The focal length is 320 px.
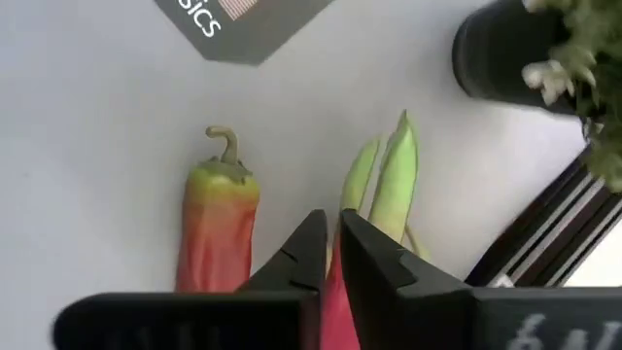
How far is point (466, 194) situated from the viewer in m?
0.236

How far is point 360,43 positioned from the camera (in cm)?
19.3

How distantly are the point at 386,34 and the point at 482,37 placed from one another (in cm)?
5.7

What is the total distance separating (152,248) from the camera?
0.176 meters

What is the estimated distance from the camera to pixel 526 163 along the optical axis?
249 mm

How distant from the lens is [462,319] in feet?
0.121

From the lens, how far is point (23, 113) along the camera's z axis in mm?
149

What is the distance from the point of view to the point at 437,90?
215mm

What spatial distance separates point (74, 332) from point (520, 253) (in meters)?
0.298

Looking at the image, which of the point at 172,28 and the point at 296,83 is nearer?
the point at 172,28

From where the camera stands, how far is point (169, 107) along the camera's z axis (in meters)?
0.167

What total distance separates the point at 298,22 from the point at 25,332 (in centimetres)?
22.1

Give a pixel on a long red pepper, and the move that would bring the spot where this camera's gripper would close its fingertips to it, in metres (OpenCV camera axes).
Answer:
(215, 228), offset (-0.057, 0.010, 0.048)

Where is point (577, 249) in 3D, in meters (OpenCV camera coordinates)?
(0.233, 0.067, 0.272)

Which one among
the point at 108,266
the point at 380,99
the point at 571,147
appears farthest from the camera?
the point at 571,147

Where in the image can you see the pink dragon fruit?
(338, 301)

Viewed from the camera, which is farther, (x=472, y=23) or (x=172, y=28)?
(x=472, y=23)

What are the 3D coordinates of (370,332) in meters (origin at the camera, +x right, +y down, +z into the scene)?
(0.014, 0.037, 0.072)

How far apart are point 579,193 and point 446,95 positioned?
16.0 centimetres
